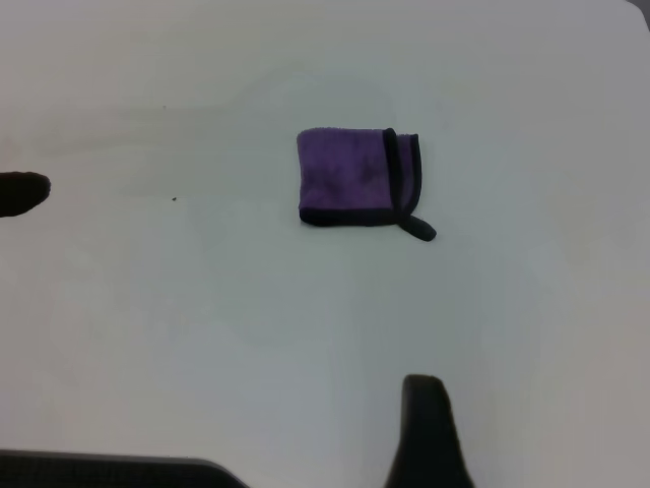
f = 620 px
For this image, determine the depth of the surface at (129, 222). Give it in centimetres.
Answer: 58.2 cm.
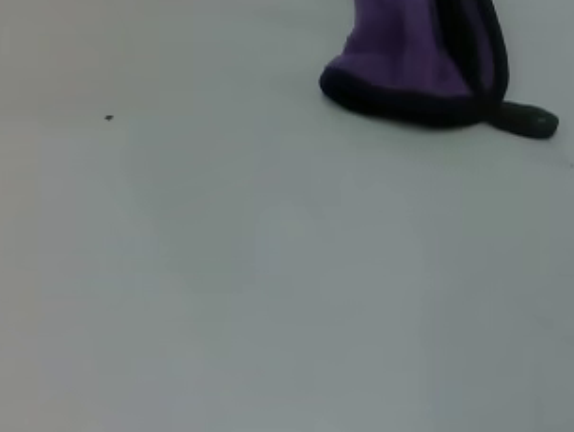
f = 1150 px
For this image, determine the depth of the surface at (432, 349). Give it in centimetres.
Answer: 51.9 cm.
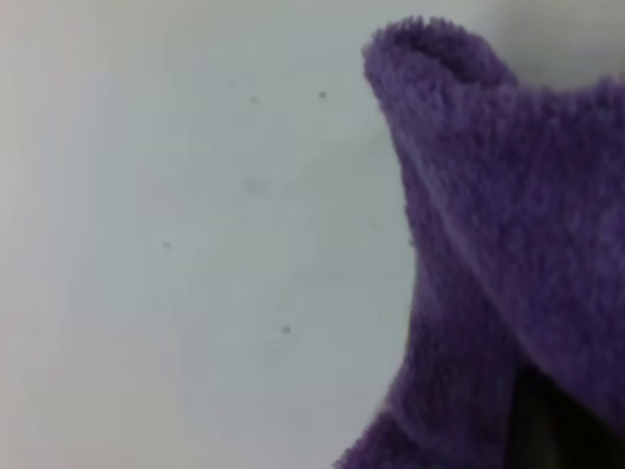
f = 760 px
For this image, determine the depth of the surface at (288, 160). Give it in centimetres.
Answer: 18.0 cm.
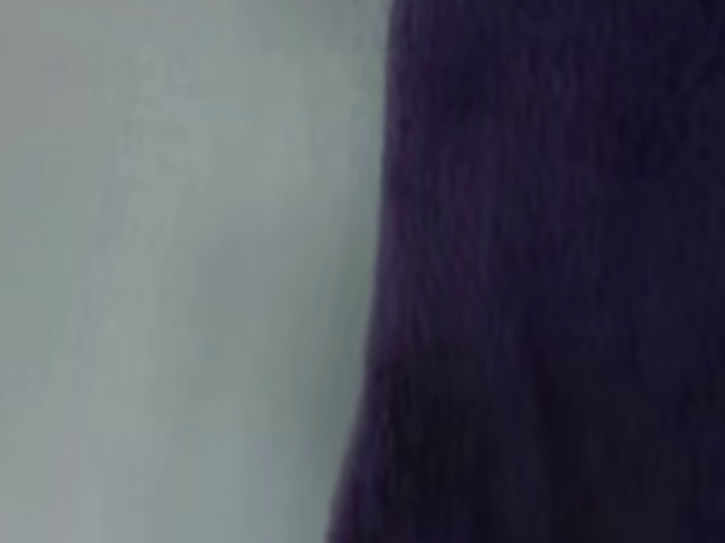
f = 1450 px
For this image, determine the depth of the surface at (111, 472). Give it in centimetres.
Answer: 17.5 cm.
